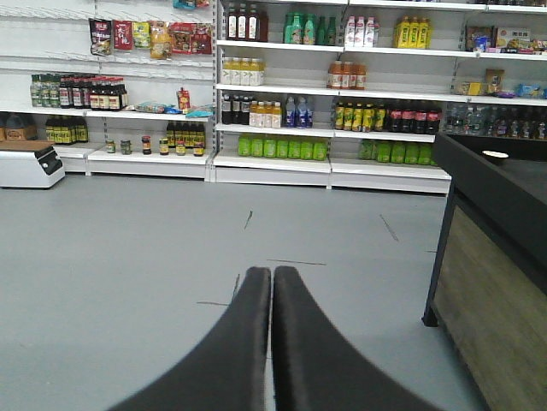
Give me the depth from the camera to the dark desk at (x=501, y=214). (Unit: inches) approximately 40.7 inches
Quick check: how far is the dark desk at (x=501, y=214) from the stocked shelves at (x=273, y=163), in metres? approximately 2.280 metres
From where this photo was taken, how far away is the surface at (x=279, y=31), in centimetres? approximately 318.7 centimetres
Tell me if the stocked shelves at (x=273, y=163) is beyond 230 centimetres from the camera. yes
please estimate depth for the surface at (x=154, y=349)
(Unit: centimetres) approximately 145.7 centimetres
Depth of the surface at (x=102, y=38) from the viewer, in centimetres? approximately 321.9 centimetres
